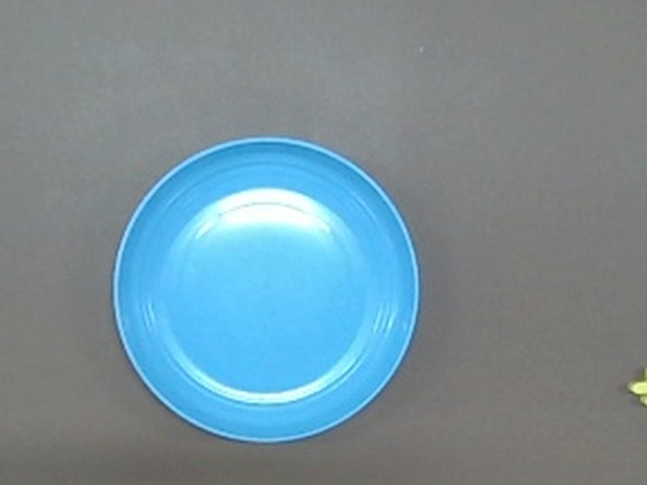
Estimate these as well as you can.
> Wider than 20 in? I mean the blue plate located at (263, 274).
No
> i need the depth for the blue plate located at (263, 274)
Maybe 22.6 in.
